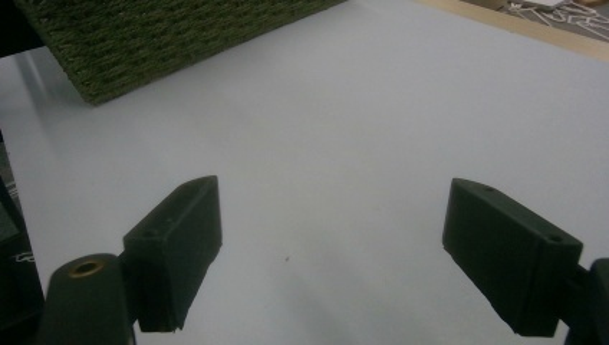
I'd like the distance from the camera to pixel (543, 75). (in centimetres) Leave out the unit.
30.2
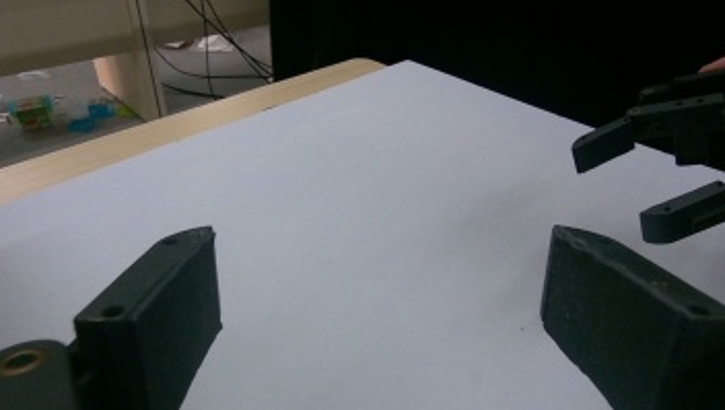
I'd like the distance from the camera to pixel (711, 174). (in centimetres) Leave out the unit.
49.1
